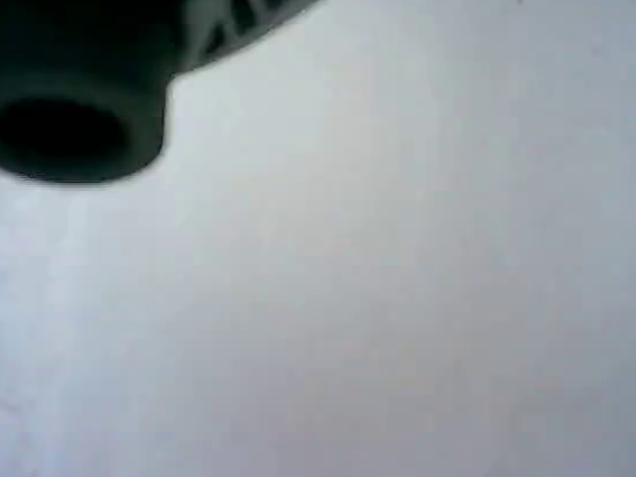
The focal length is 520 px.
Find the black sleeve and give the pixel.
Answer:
(56, 101)

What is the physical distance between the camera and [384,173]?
0.784 ft

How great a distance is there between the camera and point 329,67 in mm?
235

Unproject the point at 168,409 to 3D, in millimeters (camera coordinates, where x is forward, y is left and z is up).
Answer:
(246, 70, -80)

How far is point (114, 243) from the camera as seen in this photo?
0.793 feet

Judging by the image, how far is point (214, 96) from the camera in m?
0.237

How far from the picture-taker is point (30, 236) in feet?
0.792

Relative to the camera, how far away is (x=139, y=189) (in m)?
0.240

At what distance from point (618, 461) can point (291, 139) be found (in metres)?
0.214

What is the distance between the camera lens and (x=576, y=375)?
245 millimetres

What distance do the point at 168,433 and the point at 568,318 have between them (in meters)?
0.193

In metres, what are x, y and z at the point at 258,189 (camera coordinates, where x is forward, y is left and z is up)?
(0.240, 0.027, 0.023)

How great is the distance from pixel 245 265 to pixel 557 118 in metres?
0.158

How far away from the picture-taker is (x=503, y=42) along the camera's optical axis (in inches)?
9.23

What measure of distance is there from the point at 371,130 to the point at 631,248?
0.131 m
